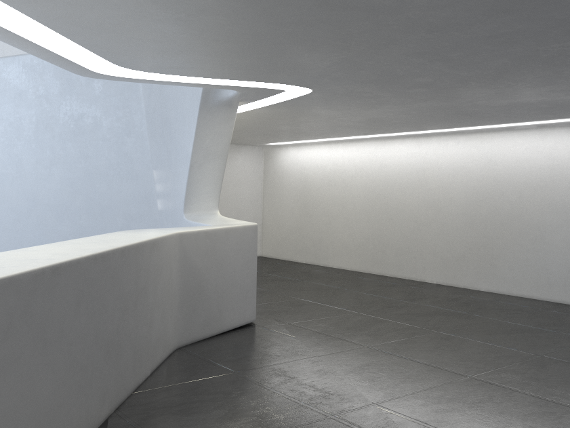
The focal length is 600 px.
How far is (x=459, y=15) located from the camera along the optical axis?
550 centimetres

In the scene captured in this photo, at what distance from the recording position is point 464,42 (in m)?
6.40

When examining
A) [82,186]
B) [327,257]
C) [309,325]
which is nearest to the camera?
[309,325]

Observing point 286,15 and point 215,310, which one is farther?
point 215,310

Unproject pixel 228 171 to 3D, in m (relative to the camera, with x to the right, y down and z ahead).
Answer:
(-1.91, -1.43, 20.09)

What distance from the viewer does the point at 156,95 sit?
43.0ft

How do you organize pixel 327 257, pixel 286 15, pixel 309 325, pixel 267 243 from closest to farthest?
pixel 286 15, pixel 309 325, pixel 327 257, pixel 267 243

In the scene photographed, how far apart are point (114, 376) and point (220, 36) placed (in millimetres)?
3605

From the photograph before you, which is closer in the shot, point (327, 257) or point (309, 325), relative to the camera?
point (309, 325)

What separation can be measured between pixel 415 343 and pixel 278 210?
11.6m

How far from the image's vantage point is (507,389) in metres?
7.19

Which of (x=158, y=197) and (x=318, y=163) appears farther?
(x=318, y=163)

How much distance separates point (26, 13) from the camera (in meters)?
5.03

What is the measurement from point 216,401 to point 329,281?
9.29 metres

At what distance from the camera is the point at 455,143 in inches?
595

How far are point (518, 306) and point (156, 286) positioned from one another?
8324mm

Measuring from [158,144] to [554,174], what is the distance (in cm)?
874

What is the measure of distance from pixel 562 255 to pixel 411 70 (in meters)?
7.37

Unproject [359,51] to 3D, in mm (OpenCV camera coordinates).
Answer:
(848, -1853, 6836)

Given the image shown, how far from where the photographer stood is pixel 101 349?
18.8 feet

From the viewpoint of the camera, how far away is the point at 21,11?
500 cm

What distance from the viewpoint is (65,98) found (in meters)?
15.1

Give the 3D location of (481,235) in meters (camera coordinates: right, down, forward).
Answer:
(4.73, 0.50, 14.60)
